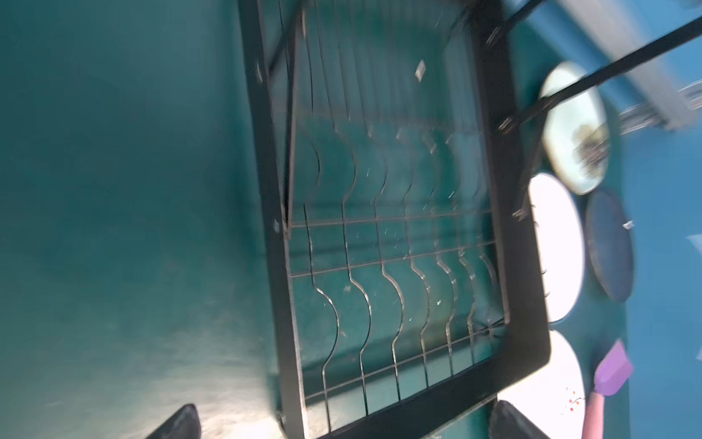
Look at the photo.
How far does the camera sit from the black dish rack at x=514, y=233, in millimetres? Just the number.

333

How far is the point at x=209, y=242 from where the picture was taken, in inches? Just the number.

8.5

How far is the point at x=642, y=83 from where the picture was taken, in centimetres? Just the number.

55.3

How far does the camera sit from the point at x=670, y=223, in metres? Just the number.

0.594

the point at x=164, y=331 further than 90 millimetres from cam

yes

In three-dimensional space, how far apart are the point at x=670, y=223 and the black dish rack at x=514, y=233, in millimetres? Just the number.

525

